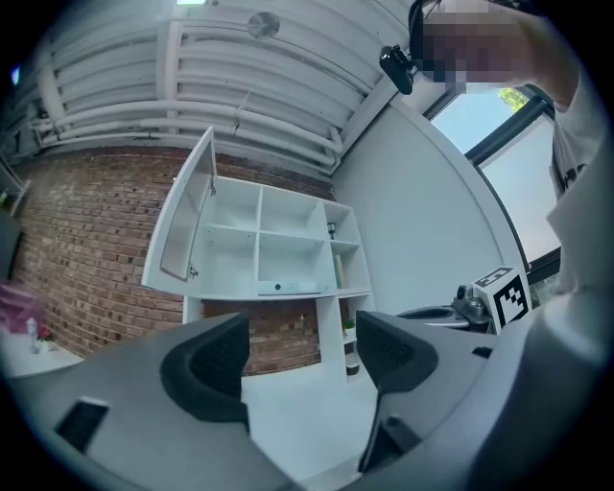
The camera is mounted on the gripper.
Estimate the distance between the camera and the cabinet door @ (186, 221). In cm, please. 43.5 cm
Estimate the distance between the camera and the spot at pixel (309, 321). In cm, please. 97.0 cm
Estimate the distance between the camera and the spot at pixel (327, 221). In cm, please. 123.9 cm
